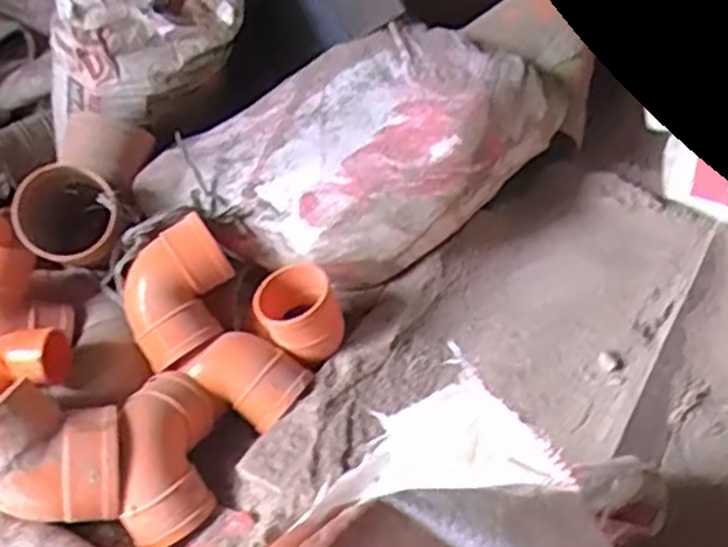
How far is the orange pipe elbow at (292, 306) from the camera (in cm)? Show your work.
Opposite edges: (305, 262), (305, 361)
True size: about 11.7 cm
Apparent size = 361 - 262 = 99 px
Focal length: about 770 px
Depth = focal length * true size / apparent size = 770 * 11.7 / 99 = 91.0 cm
